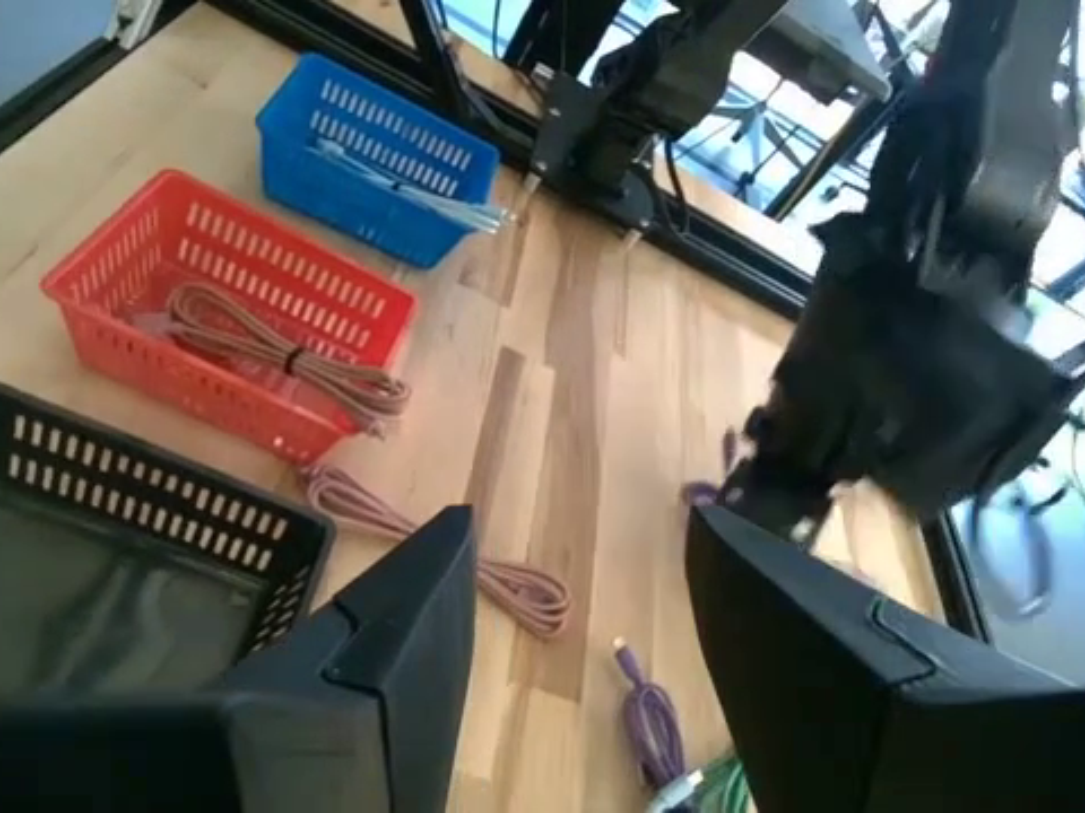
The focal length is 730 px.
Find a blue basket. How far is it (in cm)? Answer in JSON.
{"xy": [378, 154], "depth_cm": 55.9}
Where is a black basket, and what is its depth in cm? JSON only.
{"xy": [35, 543], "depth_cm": 30.6}
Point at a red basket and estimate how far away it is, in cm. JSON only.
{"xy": [227, 317], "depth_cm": 39.5}
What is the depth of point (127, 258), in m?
0.376
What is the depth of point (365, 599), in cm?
7.4
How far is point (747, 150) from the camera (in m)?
3.114
